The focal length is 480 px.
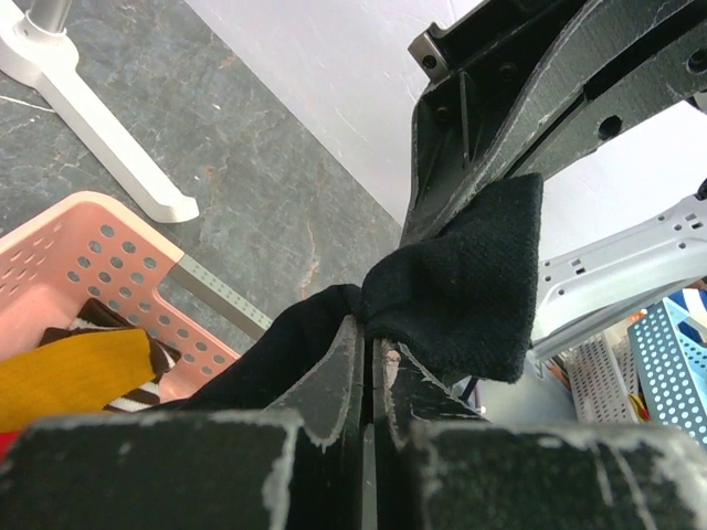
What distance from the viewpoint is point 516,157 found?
154 millimetres

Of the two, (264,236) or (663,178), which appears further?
(663,178)

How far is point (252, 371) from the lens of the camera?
0.149 m

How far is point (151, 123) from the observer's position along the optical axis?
0.481 m

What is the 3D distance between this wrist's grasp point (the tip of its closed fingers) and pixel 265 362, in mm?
34

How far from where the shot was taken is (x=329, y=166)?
70.2cm

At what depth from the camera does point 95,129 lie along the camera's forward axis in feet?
1.309

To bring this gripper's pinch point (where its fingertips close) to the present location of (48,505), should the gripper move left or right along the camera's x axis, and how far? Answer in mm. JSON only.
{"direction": "left", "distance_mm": 25}

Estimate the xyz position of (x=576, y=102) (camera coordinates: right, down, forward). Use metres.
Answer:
(0.075, -0.055, 0.156)

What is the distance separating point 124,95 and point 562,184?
58.9 cm

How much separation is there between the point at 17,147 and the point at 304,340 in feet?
1.087

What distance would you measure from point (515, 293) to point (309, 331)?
65mm

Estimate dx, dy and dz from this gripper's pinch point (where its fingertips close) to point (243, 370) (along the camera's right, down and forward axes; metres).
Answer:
(-0.040, 0.014, 0.002)

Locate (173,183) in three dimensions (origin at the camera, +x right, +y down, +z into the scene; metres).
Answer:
(-0.168, -0.076, 0.454)

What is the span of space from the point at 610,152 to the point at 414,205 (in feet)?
2.054

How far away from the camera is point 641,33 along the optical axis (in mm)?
145

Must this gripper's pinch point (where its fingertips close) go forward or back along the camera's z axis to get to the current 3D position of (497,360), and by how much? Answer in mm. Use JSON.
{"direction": "back", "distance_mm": 35}

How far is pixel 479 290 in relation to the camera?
0.125 metres

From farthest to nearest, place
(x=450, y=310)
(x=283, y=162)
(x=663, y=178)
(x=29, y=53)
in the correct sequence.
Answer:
(x=663, y=178)
(x=283, y=162)
(x=29, y=53)
(x=450, y=310)

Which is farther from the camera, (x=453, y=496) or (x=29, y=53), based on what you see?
(x=29, y=53)

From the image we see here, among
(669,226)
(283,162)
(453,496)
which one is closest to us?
(453,496)

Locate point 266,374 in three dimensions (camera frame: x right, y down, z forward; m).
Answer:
(-0.026, 0.034, 0.147)

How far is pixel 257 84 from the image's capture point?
691mm

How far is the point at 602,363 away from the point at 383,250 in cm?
44.1

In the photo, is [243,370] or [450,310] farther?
[243,370]

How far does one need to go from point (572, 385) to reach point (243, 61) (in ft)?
2.535

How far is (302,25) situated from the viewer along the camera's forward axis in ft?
2.243
